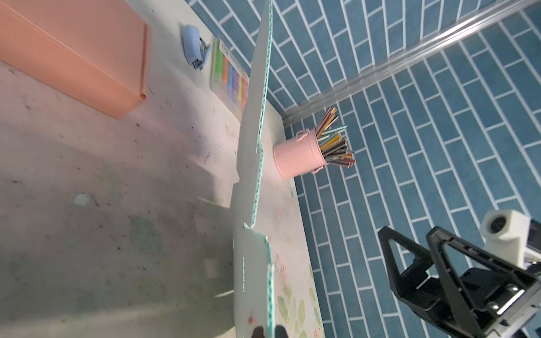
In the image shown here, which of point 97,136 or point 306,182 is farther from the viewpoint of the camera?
point 306,182

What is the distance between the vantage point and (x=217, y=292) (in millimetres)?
295

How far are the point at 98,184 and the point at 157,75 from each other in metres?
0.179

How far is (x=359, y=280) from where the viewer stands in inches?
24.68

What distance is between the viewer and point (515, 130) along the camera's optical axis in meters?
0.582

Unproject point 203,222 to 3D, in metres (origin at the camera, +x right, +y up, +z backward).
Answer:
(-0.090, -0.067, -0.318)

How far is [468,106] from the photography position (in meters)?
0.641

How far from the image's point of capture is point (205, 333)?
258mm

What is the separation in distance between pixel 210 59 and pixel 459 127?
615 millimetres

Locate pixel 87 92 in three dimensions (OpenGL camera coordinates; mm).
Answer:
(-164, 63, -225)

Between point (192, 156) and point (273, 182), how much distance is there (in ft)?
0.879

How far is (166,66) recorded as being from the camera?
1.195ft

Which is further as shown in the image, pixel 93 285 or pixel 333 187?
pixel 333 187

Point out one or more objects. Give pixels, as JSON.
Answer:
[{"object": "sheet", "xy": [252, 169]}]

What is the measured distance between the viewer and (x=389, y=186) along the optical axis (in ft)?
2.182

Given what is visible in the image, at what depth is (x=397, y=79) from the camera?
752mm

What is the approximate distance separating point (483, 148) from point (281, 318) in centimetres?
59.8

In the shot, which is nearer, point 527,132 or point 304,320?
point 304,320
